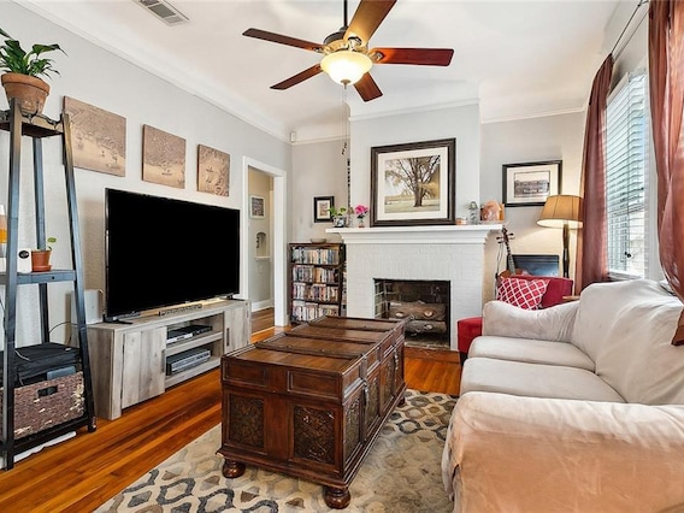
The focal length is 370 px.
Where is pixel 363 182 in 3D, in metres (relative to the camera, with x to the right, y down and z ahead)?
(0.25, -0.89, 4.53)

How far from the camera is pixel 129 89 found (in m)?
3.00

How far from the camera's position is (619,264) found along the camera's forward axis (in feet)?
9.54

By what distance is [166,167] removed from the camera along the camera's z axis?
3366mm

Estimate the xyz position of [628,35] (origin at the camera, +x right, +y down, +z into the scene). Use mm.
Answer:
(1967, -1522, 2636)

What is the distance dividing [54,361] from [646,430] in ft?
8.45

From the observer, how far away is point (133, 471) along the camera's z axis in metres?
1.80

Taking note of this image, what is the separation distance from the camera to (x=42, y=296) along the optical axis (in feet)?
7.60

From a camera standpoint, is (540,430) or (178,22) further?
(178,22)

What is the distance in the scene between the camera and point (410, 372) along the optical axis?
331 cm

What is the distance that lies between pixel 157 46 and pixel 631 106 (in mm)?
3662

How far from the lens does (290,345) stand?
6.54ft

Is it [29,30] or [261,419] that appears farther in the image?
[29,30]

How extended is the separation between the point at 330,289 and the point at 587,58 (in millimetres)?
3670

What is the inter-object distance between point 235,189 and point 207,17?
1.87 metres

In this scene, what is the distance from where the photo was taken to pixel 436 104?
4.17 metres

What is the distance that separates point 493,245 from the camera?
4.49 m

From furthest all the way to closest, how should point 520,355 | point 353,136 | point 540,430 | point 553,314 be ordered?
point 353,136 > point 553,314 > point 520,355 > point 540,430

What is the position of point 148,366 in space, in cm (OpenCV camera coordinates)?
(-135, 77, 258)

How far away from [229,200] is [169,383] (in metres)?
2.14

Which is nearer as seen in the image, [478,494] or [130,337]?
[478,494]

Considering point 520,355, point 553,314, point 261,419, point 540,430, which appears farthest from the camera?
point 553,314

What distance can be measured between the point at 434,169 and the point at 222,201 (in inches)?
94.1
